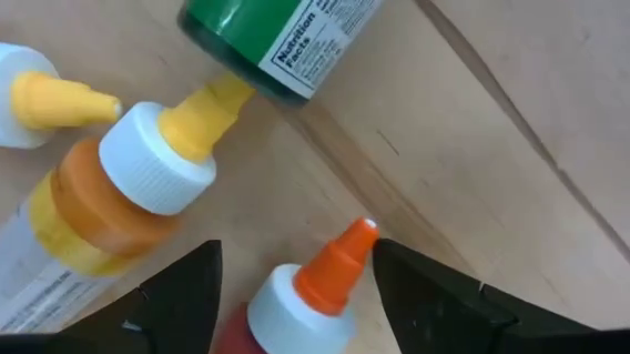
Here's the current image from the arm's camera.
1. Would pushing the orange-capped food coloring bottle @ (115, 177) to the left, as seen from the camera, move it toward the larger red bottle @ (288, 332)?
no
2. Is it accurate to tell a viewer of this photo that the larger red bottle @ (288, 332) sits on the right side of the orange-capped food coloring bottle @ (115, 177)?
yes
